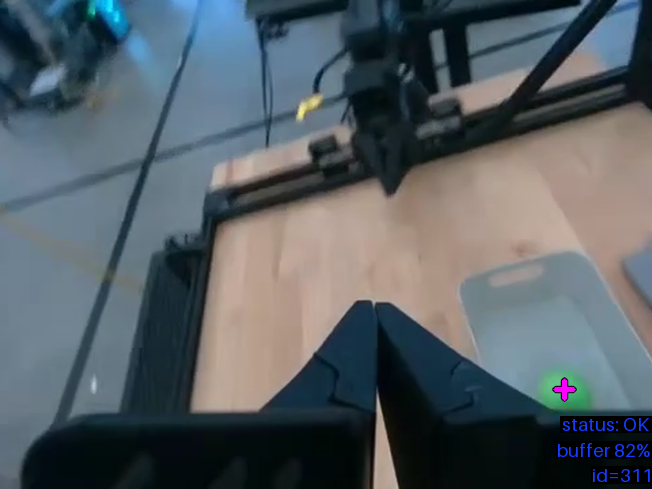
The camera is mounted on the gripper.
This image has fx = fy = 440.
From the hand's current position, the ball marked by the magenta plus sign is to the right.
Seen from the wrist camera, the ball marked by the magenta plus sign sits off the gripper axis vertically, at 207 mm down.
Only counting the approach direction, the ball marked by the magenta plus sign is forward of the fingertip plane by 242 mm.
